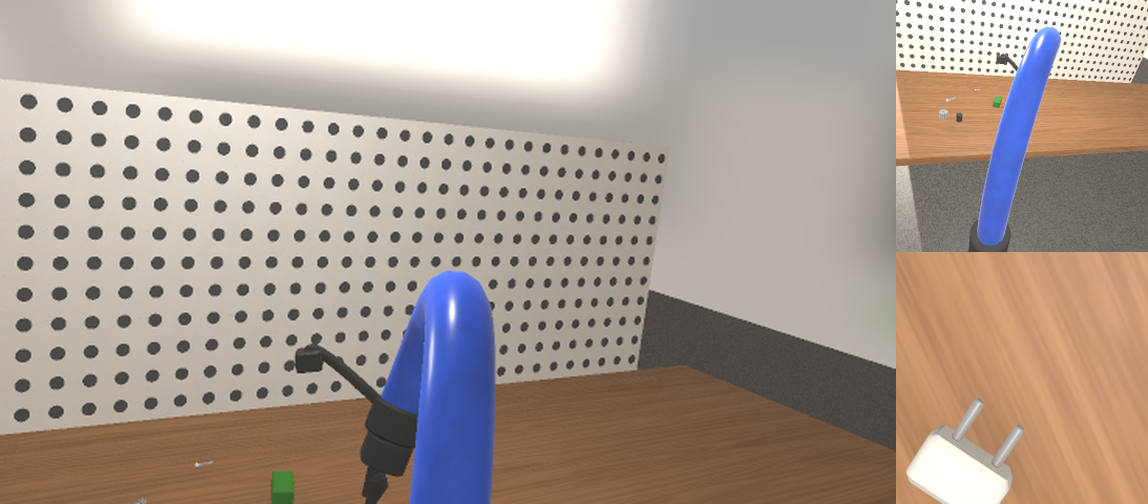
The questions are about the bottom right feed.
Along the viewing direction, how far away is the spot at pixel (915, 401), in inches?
9.8 in

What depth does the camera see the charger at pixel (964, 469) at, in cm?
22.7 cm

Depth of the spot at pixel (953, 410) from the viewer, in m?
0.247 m

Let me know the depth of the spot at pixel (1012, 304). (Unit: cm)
23.8 cm

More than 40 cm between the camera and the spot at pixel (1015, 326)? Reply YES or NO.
NO

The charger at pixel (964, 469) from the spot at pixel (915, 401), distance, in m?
0.040 m

